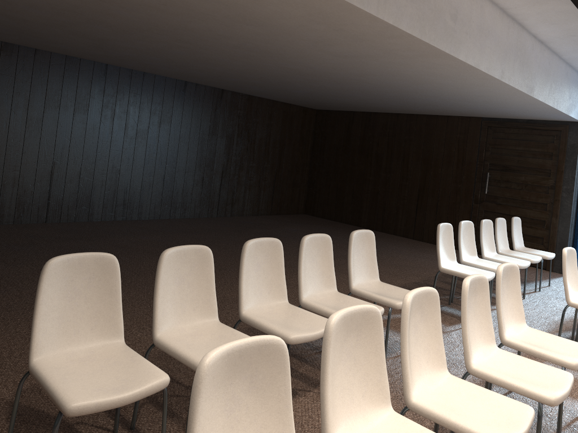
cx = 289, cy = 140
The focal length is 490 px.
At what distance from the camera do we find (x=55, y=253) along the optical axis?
5.58m

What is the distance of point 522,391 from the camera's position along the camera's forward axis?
7.98 feet

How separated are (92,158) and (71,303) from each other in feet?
18.8

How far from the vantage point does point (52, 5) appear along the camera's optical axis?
418 centimetres

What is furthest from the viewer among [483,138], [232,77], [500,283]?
[483,138]

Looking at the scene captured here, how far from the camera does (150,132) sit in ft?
27.4

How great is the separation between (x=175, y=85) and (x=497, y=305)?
6.71 metres

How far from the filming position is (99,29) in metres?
4.95

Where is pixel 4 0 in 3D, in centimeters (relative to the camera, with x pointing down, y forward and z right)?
(-118, 418, -241)

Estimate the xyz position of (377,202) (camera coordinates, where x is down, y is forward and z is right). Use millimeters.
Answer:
(1285, 10251, 1830)

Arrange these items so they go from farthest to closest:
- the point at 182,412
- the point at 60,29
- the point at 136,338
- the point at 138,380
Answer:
the point at 60,29
the point at 136,338
the point at 182,412
the point at 138,380

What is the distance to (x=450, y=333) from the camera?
4.48 meters

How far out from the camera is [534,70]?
5966 mm

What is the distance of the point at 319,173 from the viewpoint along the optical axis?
11.3 meters

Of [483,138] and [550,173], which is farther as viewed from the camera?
[483,138]

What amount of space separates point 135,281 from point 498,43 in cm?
438

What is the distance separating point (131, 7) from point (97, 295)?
93.6 inches

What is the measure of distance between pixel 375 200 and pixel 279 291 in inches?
285

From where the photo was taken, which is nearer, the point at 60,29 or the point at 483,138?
the point at 60,29

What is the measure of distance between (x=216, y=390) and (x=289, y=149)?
9.52 meters

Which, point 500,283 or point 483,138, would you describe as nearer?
point 500,283

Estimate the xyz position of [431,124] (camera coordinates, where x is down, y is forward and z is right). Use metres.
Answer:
(-0.31, 9.60, 2.76)

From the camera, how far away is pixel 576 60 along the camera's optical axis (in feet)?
22.3
